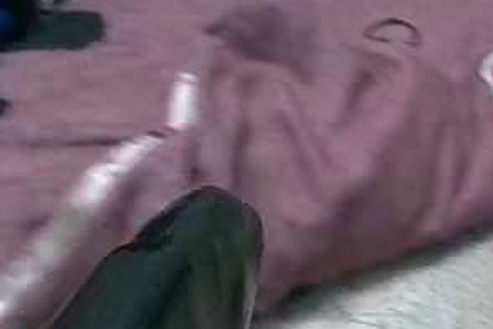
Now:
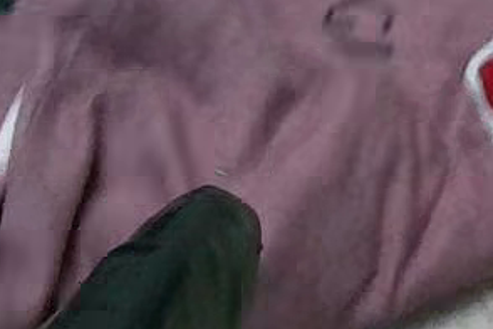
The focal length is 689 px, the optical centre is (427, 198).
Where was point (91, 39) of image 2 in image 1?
[230, 39]
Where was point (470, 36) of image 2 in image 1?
[483, 46]
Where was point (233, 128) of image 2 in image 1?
[331, 100]
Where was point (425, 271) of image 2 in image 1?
[466, 202]
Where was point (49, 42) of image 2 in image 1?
[203, 41]
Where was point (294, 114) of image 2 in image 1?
[371, 91]
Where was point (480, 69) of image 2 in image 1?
out of view
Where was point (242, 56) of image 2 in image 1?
[332, 52]
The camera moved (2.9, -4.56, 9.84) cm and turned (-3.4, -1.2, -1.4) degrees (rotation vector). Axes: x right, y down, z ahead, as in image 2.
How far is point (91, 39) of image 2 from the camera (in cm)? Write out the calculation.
Same point in image 1: (230, 39)
Lens distortion: small
Without the rotation = (230, 39) rotated by (3.4, 1.2, 1.4) degrees = (247, -8)
Shift in x = 247 − 91 = 156 px
Pixels from centre = 247 − 427 = -180 px
Depth = (focal length × move right − pixels from centre × move ahead) ÷ shift = (689 × 2.9 − (-180) × 9.84) ÷ 156 = (1998.1 − (-1771.2)) ÷ 156 = 3769.3 ÷ 156 = 24.2 cm
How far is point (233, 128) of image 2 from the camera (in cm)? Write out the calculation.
Same point in image 1: (331, 100)
Lens distortion: small
Without the rotation = (331, 100) rotated by (3.4, 1.2, 1.4) degrees = (348, 56)
Shift in x = 348 − 233 = 115 px
Pixels from centre = 348 − 427 = -79 px
Depth = (focal length × move right − pixels from centre × move ahead) ÷ shift = (689 × 2.9 − (-79) × 9.84) ÷ 115 = (1998.1 − (-777.36)) ÷ 115 = 2775.46 ÷ 115 = 24.1 cm
